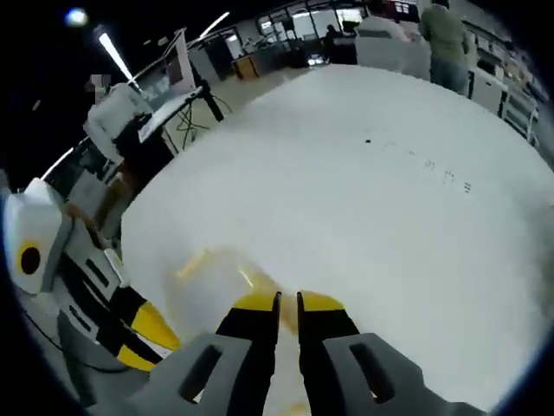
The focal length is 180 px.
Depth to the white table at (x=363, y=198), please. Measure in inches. 9.7 inches.
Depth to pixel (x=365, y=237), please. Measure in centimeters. 21.6 centimeters.
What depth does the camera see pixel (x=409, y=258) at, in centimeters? 18.1 centimeters.
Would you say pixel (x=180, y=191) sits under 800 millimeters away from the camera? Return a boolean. True
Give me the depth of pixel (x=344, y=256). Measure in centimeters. 21.0 centimeters.
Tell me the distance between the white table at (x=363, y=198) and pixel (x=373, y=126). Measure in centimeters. 20.7 centimeters.
